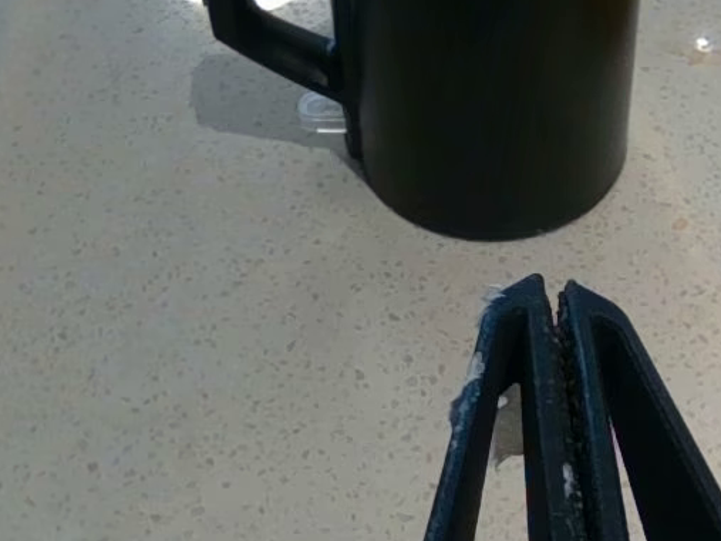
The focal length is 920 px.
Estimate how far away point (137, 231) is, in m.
0.428
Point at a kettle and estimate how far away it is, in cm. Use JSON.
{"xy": [479, 27], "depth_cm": 33.1}
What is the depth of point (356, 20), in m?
0.360
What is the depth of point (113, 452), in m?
0.367
